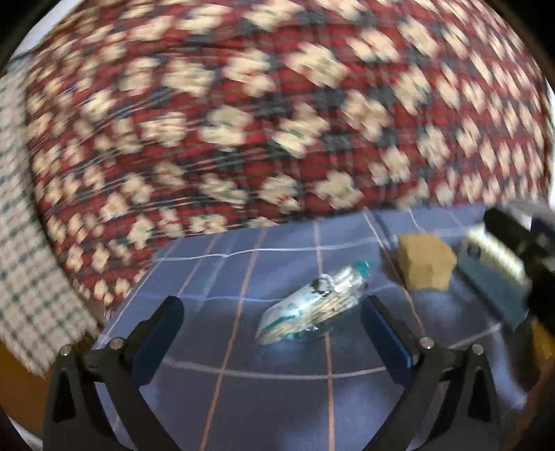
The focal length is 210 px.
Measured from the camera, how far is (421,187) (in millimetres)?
313

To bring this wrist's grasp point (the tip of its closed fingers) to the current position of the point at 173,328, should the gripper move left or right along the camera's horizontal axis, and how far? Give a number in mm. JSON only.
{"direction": "left", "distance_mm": 50}

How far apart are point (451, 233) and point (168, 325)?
381 mm

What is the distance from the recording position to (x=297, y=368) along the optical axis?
148 millimetres

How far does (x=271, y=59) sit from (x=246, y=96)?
68 millimetres

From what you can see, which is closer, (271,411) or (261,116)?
(271,411)

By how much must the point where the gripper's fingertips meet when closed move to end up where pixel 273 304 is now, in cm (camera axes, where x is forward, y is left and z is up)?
(8.8, -0.2, -3.6)

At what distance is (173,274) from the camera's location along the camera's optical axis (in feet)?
0.98

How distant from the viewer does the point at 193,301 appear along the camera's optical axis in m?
0.24

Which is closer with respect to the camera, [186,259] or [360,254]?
[360,254]

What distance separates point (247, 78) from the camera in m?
0.24

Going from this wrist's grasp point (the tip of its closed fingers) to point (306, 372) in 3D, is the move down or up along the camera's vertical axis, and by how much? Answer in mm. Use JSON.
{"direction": "down", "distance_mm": 74}

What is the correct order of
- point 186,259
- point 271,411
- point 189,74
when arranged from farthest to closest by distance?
point 186,259 → point 189,74 → point 271,411

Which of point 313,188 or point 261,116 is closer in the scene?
point 261,116

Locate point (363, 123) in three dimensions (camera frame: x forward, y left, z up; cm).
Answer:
(26.1, -13.6, 16.9)

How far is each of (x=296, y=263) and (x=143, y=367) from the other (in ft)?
0.75

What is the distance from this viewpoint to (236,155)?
303 mm

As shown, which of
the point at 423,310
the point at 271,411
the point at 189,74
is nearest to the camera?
the point at 271,411

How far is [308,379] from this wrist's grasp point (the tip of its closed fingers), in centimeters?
8.3

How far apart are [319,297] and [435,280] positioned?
0.443ft

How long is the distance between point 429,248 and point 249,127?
281 millimetres

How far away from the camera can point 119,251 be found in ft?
1.45

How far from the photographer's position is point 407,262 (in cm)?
18.1

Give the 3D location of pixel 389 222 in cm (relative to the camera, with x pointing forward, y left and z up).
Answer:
(31.5, -19.6, 2.4)

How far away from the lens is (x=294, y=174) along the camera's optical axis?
318 millimetres

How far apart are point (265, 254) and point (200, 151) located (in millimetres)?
188

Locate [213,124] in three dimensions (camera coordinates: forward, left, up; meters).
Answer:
(0.275, 0.086, 0.168)
